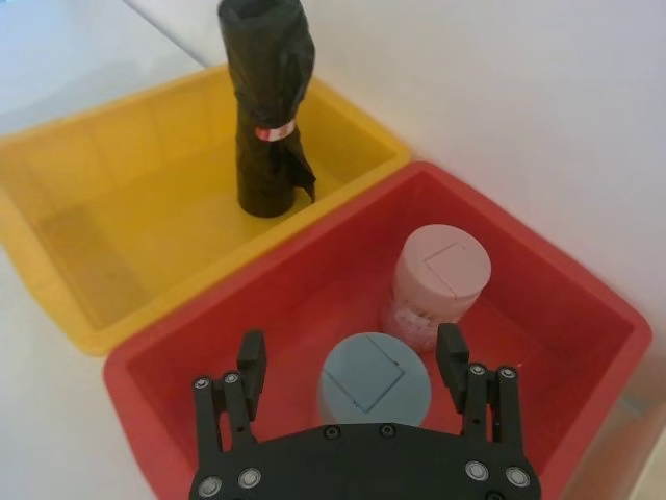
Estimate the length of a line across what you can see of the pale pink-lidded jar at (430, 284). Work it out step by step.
True span: about 4.8 cm
Edges: (396, 263), (470, 309)
Span in the image = sqrt((470 - 396)^2 + (309 - 263)^2) = 87 px
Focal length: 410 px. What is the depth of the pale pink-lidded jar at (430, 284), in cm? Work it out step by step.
Distance = focal length * true span / span in the image = 410 * 4.8 / 87 = 22.6 cm
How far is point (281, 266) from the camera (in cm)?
23.1
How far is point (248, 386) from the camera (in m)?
0.149
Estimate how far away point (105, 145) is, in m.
0.303
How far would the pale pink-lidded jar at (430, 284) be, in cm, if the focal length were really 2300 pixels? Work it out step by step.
Distance = focal length * true span / span in the image = 2300 * 4.8 / 87 = 126.9 cm
